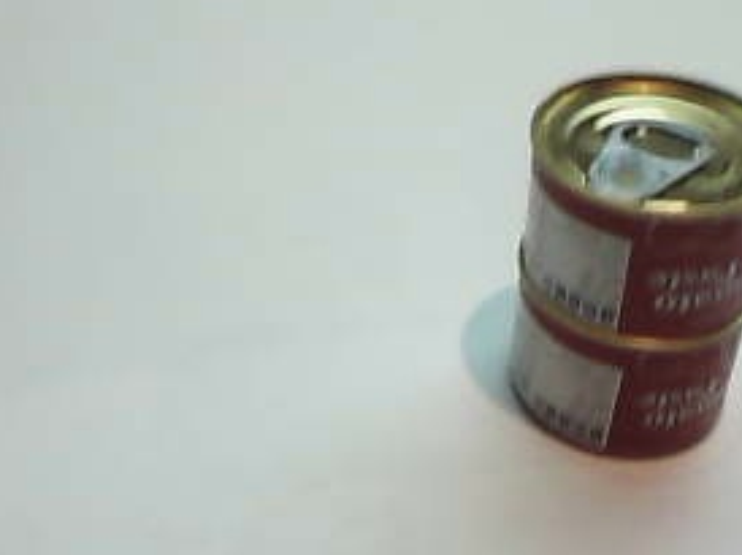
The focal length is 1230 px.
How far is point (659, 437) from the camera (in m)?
0.277
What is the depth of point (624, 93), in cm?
26.8
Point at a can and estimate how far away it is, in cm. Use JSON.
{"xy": [653, 169], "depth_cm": 24.8}
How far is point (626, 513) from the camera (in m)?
0.269
